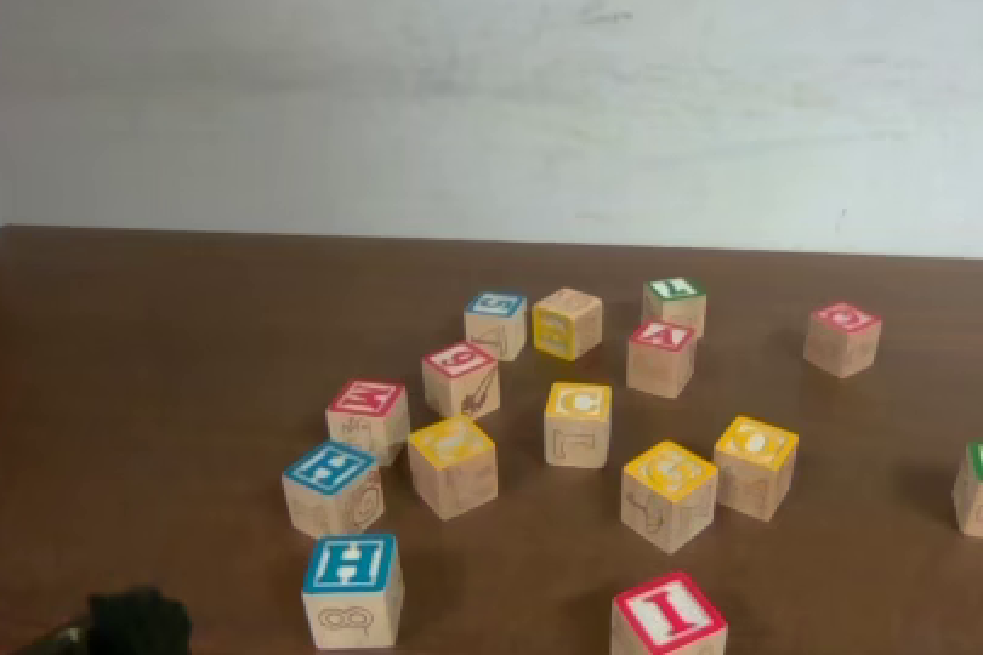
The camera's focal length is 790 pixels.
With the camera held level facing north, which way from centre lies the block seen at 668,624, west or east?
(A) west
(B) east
B
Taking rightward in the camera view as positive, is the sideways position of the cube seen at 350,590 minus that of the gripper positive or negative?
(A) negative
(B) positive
A
